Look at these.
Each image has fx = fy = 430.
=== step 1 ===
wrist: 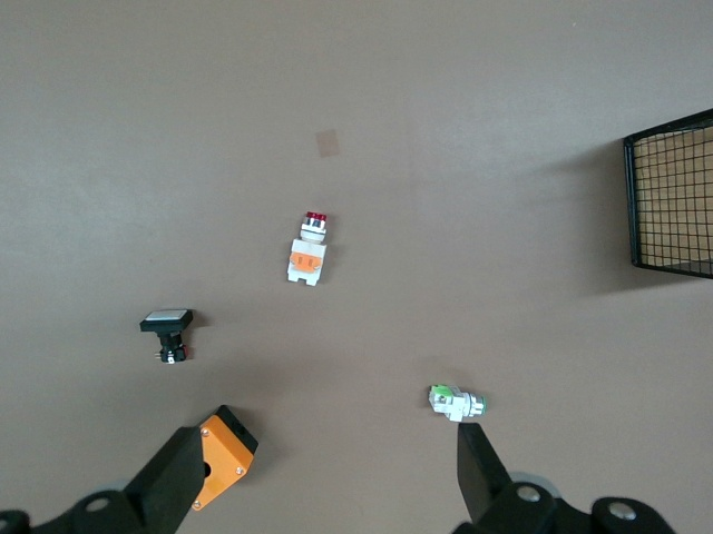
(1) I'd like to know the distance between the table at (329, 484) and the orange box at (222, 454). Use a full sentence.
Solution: The vector from the table at (329, 484) to the orange box at (222, 454) has a length of 0.154 m.
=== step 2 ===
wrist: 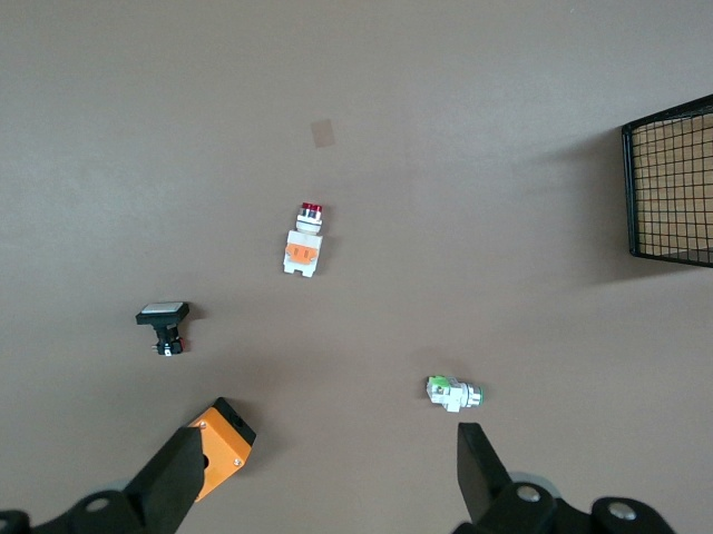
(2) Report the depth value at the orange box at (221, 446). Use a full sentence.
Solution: In this image, the depth of the orange box at (221, 446) is roughly 0.478 m.
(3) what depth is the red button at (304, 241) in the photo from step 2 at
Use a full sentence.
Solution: Relative to the camera, the red button at (304, 241) in the photo from step 2 sits at a depth of 0.483 m.
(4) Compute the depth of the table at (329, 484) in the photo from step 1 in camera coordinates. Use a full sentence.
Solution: The scene depth at the table at (329, 484) in the photo from step 1 is 0.553 m.
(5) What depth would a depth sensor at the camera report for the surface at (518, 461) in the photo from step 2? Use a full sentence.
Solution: The z-distance from the camera to the surface at (518, 461) in the photo from step 2 is 0.555 m.
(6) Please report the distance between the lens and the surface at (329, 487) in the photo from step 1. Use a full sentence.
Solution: The distance between the camera and the surface at (329, 487) in the photo from step 1 comes out to 0.554 m.
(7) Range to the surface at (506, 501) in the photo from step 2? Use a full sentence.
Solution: In camera coordinates, the surface at (506, 501) in the photo from step 2 has a depth of 0.103 m.
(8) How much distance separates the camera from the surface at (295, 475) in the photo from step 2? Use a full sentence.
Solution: The distance from the camera to the surface at (295, 475) in the photo from step 2 is 0.554 m.
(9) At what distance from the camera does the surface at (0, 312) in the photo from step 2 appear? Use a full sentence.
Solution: The distance between the lens and the surface at (0, 312) in the photo from step 2 is 0.518 m.
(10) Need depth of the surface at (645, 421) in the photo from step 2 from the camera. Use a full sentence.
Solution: The range from the camera to the surface at (645, 421) in the photo from step 2 is 0.549 m.
